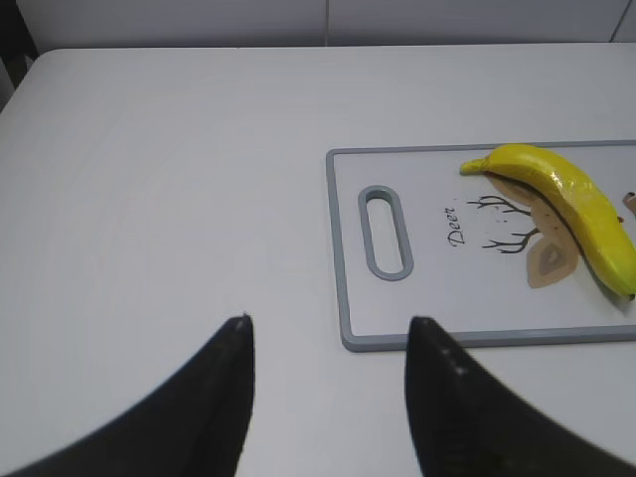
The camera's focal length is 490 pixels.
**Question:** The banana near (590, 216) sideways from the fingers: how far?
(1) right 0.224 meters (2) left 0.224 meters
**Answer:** (1) right 0.224 meters

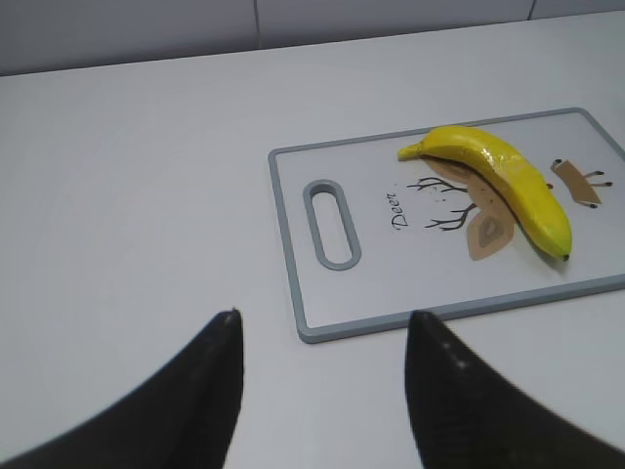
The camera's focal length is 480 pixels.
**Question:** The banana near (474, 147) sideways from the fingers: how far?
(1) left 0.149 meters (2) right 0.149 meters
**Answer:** (2) right 0.149 meters

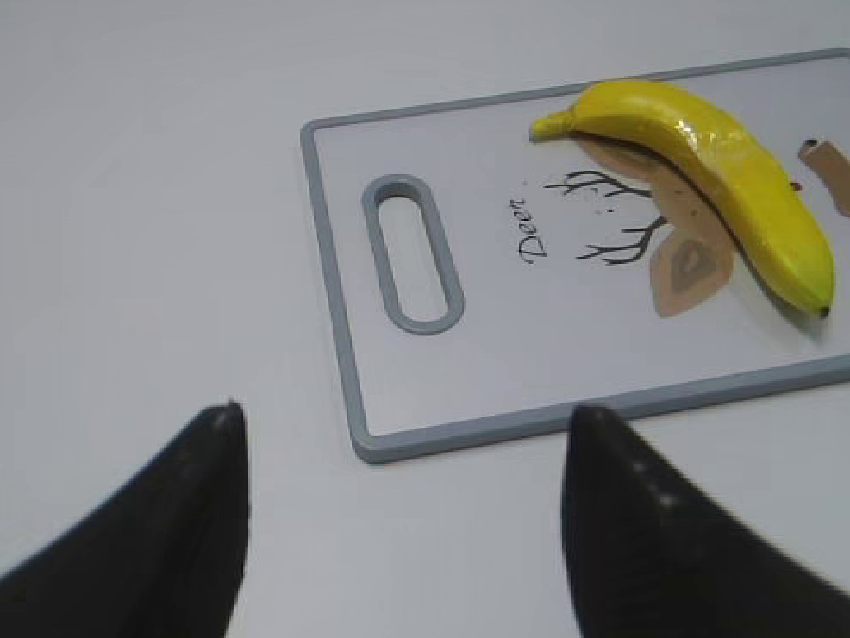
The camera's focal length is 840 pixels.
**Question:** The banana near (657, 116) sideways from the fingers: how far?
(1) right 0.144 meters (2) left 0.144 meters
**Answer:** (1) right 0.144 meters

